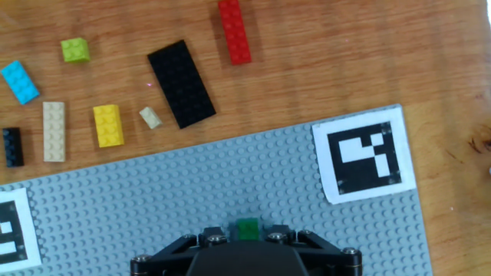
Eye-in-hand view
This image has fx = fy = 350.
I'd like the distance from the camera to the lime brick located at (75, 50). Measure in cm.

Around 27.0 cm

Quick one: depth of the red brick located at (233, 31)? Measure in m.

Around 0.266 m

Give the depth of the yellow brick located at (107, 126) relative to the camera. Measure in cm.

Around 27.2 cm

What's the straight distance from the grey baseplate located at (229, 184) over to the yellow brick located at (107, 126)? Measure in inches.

Around 4.2 in

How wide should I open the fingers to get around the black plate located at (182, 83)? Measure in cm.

Around 3.1 cm

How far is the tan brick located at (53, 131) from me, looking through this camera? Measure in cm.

Around 28.0 cm

